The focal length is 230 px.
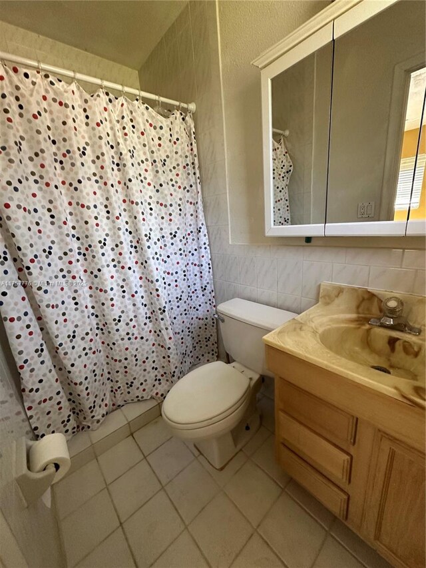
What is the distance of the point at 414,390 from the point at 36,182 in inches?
60.5

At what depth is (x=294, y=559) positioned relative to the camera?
86cm

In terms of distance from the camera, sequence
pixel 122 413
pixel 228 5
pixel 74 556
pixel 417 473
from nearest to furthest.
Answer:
pixel 417 473 < pixel 74 556 < pixel 228 5 < pixel 122 413

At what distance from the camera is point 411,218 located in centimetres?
78

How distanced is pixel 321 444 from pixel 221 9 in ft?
6.51

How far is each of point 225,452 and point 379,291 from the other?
3.52 ft

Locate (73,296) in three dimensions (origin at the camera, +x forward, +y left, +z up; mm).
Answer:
(1199, 723, -66)

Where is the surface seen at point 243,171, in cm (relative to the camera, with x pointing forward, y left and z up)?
(129, -17, 63)

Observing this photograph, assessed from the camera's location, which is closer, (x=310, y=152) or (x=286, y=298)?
(x=310, y=152)

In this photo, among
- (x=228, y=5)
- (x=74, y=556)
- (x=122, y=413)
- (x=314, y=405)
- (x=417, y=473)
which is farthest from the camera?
(x=122, y=413)

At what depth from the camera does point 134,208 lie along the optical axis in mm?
1287

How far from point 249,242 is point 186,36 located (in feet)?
4.19

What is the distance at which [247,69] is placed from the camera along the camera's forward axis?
1.14m

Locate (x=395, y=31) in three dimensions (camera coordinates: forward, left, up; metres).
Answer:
(0.74, -0.58, 0.81)

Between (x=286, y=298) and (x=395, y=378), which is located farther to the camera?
(x=286, y=298)

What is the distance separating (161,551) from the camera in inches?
36.1

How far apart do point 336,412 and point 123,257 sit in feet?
3.93

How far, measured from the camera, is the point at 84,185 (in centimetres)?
115

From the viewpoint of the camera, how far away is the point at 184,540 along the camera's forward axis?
3.09ft

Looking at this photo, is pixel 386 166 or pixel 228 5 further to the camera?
pixel 228 5

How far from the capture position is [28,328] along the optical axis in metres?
1.08

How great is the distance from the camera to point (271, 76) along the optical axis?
1.00m

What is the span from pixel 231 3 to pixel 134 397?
2.23 m
